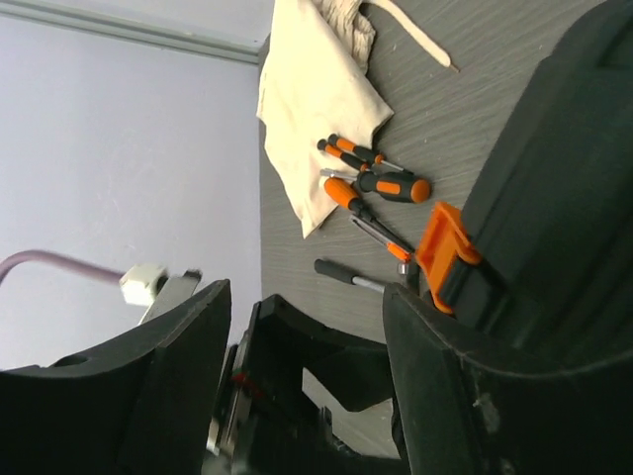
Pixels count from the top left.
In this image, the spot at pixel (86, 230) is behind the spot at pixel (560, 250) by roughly 610 mm.
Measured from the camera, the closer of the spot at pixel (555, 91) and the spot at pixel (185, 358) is the spot at pixel (185, 358).
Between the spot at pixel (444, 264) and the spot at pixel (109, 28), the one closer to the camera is the spot at pixel (444, 264).
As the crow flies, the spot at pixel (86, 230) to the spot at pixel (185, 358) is 755 mm.
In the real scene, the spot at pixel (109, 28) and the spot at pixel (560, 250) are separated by 876 mm, point to point.
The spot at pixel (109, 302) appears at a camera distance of 751 mm.
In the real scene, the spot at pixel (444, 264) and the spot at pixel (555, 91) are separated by 80 mm, point to point.
